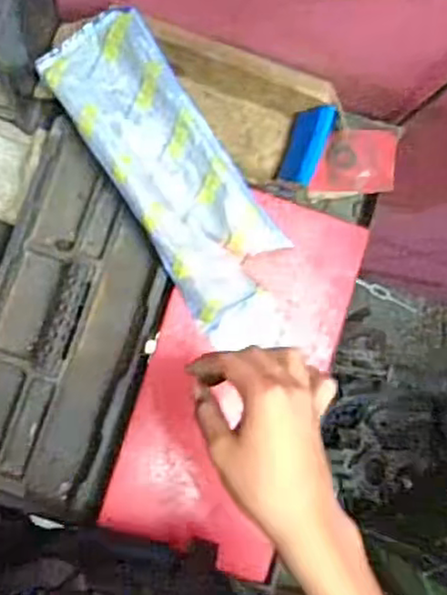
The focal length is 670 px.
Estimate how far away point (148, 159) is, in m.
0.639
